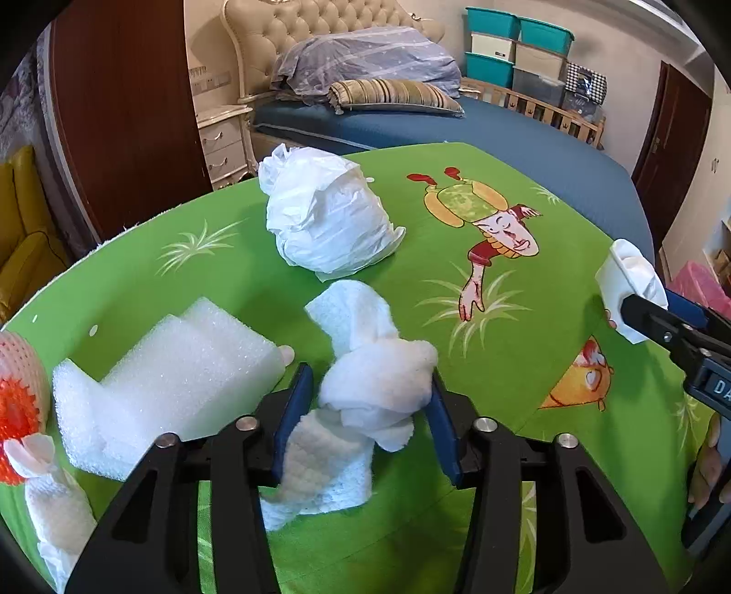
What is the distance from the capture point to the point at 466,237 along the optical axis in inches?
8.01

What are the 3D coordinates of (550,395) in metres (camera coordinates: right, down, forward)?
(0.098, 0.050, 0.122)

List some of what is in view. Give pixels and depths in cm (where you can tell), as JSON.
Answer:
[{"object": "balled plastic bag", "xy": [325, 220], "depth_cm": 13.4}, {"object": "green tablecloth", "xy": [457, 526], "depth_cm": 8.4}, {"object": "red-and-white net", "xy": [18, 402]}, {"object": "crumpled tissue wad", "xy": [377, 389], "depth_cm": 9.0}, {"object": "foam block", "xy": [174, 370], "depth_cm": 8.7}]

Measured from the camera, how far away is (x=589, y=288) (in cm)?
17.6

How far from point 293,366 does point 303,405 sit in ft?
0.127

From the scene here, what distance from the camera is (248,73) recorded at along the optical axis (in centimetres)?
112.3

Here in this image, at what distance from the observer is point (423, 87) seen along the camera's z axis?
94.5 centimetres

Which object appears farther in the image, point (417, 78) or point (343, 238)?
point (417, 78)

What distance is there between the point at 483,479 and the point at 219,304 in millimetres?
162

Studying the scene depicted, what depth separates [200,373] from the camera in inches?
3.59

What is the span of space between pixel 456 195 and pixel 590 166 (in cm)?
121.6

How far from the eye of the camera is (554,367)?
0.436 ft

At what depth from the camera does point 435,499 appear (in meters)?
0.093

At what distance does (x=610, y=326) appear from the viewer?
0.151m

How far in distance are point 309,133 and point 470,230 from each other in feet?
3.842

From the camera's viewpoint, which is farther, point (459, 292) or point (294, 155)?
point (459, 292)

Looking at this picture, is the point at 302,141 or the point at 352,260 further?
the point at 302,141

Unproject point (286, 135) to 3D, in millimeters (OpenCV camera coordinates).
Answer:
(-413, -840, 1204)
